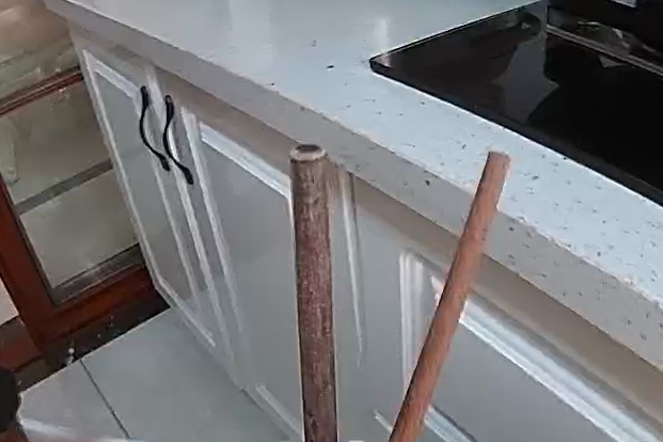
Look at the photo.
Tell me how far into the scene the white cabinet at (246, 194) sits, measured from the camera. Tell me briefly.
Maybe 71.1 centimetres.
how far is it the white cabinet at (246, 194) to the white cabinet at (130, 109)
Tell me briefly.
Estimated: 32.6 centimetres.
